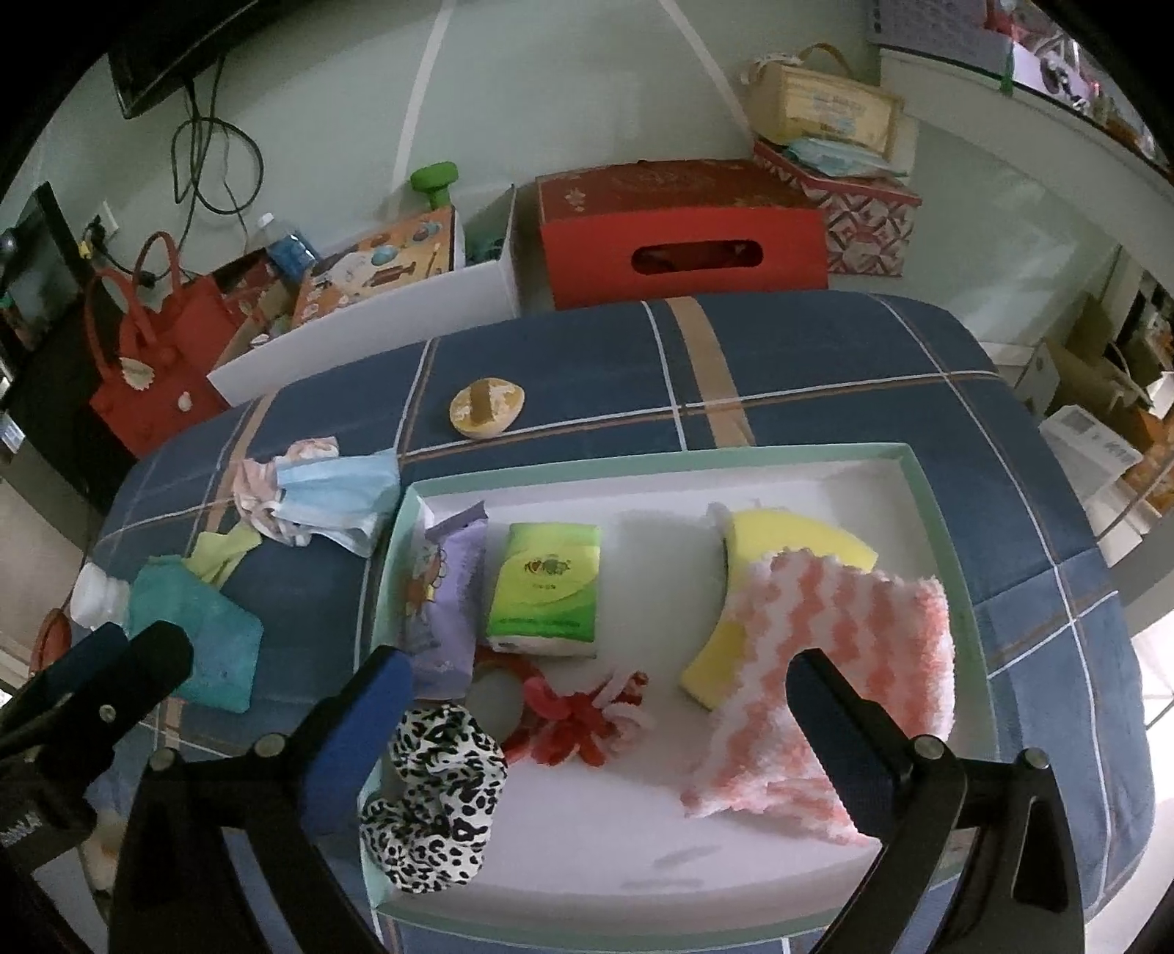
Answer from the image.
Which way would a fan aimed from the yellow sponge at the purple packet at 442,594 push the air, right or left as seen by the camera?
left

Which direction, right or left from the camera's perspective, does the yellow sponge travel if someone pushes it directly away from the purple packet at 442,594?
right

